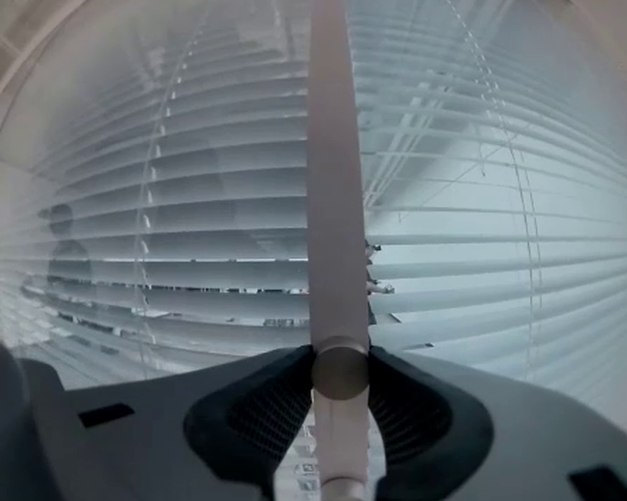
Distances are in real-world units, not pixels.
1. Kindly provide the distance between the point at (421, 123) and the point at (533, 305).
roughly 0.185 m
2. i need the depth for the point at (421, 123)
0.144 m from the camera.
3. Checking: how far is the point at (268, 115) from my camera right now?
0.156 m, roughly.
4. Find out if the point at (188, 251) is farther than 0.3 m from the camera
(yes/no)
no
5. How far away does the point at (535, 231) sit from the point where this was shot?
Roughly 0.125 m from the viewpoint.
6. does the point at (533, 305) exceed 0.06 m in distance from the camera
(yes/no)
yes
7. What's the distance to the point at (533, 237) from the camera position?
It's about 0.125 m away.
